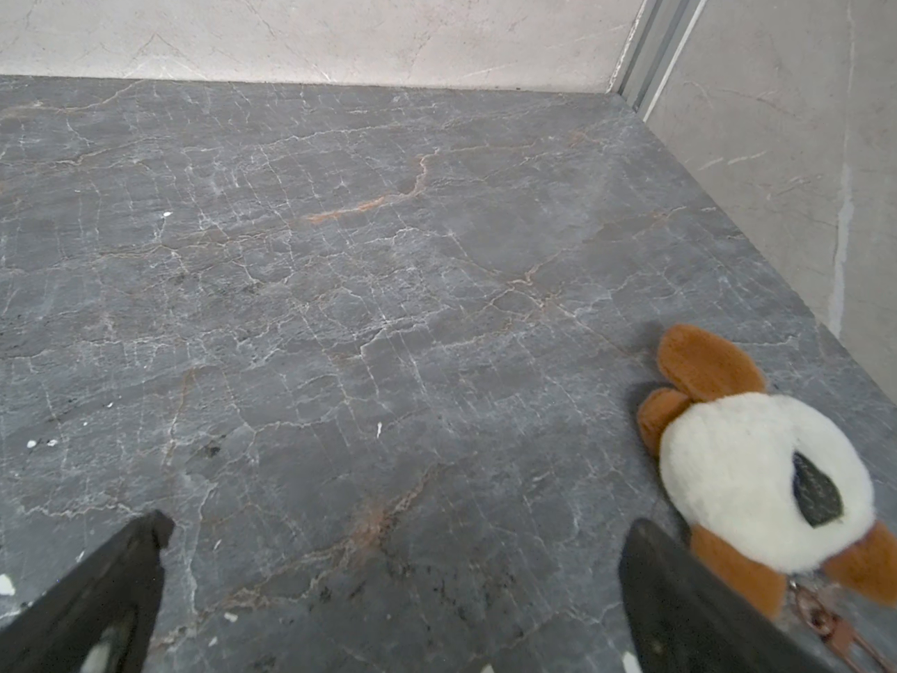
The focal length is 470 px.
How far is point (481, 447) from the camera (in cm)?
20.3
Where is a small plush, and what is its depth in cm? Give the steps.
Pixel: (763, 472)
Endpoints: (683, 516), (846, 437)
Size in the image = √((846 - 683)² + (516 - 437)²) = 181 px
True size ≈ 7.1 cm
Distance = focal length × true size / size in the image = 470 × 7.1 / 181 = 18.4 cm
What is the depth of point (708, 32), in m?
0.418
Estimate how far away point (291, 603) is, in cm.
15.9
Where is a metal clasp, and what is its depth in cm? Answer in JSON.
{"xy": [819, 616], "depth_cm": 17.2}
